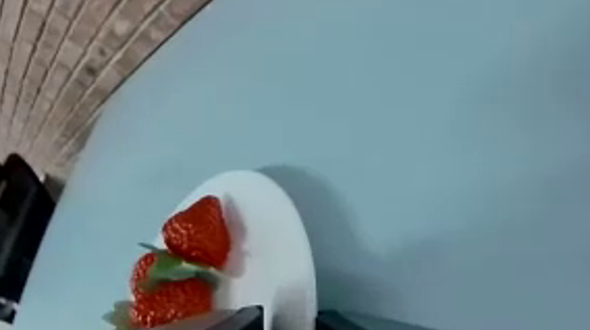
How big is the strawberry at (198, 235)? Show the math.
Actual span ≈ 2.9 cm
Endpoints: (186, 210), (214, 266)
Span in pixels = √((214 − 186)² + (266 − 210)²) = 63 px
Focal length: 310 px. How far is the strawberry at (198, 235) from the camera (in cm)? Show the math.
Distance = focal length × actual span ÷ span in pixels = 310 × 2.9 ÷ 63 = 14.3 cm
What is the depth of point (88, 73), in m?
0.725
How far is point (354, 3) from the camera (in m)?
0.209
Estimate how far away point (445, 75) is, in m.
0.131
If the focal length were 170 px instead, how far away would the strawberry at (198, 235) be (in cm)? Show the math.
Distance = focal length × actual span ÷ span in pixels = 170 × 2.9 ÷ 63 = 7.8 cm
